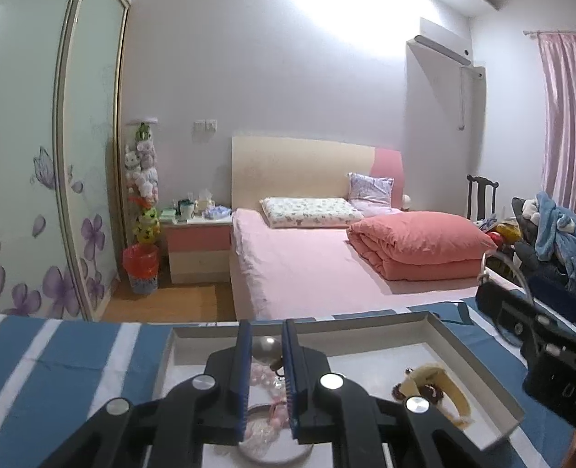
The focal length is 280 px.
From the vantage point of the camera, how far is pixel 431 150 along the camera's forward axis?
96.83 inches

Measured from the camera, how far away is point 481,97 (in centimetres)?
234.9

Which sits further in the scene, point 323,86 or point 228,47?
point 323,86

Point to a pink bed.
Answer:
(313,264)

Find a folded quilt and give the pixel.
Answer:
[419,246]

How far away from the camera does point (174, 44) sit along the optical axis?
168.2 cm

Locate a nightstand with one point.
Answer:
(199, 246)

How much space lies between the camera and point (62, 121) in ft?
3.08

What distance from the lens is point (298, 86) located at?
202.1 cm

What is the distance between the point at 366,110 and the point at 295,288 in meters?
1.82

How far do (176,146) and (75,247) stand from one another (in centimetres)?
108.8

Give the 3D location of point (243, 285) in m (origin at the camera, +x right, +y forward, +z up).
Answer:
(-0.200, 1.254, -0.233)

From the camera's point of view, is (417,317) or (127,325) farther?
(417,317)

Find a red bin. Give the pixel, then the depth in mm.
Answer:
(140, 264), 1642 mm

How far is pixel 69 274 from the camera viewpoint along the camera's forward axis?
1118mm

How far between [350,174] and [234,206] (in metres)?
0.96

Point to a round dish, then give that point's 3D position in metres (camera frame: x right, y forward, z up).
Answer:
[274, 447], at (-0.007, 0.176, -0.168)

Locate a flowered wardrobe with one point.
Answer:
(16, 166)

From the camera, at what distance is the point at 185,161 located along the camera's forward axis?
1983 millimetres

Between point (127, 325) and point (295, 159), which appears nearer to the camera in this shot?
point (127, 325)

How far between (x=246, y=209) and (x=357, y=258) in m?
1.02

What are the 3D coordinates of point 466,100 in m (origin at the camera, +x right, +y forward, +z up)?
(2.003, 2.410, 1.530)

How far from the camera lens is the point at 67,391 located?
0.18m
